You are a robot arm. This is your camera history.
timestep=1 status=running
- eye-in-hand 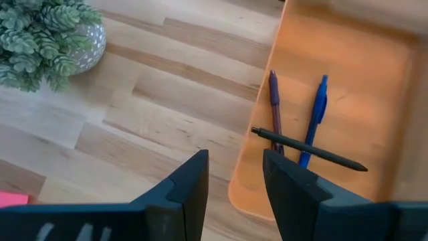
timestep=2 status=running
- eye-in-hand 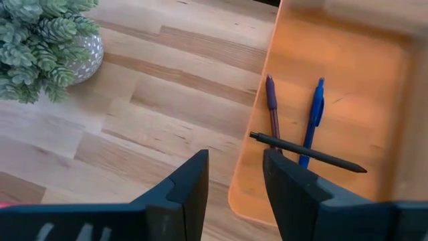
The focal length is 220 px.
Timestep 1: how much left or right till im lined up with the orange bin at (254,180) 0.033m to the right
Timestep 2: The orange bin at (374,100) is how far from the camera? approx. 0.274m
